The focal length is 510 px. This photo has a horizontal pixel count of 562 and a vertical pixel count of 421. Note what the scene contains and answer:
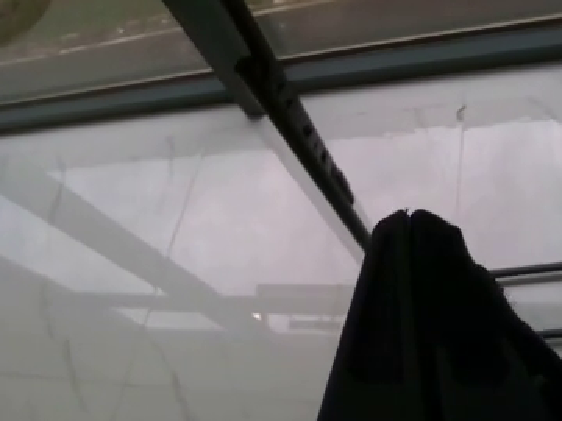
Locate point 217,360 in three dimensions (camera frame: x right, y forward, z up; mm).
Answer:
(-149, 1242, -363)

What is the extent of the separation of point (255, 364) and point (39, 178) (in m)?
1.150

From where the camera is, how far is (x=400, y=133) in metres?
1.346

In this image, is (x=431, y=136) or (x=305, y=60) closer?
(x=431, y=136)

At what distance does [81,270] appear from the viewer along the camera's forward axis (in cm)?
159.9

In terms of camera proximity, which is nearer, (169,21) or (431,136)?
(431,136)

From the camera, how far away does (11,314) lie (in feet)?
5.374

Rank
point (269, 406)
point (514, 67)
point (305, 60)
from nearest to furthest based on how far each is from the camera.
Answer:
point (269, 406) → point (514, 67) → point (305, 60)

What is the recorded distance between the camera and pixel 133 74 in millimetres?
1809

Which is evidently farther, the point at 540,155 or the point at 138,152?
the point at 138,152

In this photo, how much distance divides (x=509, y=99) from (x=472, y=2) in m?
0.269

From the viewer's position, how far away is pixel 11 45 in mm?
1827

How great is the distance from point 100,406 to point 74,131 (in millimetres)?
1041

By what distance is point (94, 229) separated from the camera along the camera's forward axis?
1.665 meters

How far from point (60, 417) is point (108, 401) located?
148 millimetres

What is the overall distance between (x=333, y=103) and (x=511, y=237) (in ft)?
2.216

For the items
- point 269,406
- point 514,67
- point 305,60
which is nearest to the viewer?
point 269,406

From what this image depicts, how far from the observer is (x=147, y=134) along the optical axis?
178.9 cm

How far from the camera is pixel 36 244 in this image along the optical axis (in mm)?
1748

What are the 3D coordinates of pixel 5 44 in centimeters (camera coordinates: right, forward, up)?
(-87.8, 183.5, 53.5)

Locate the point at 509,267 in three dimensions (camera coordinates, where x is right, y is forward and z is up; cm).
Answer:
(49.1, 103.2, -12.2)

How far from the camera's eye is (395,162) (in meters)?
1.304

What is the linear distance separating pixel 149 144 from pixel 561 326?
4.449 feet
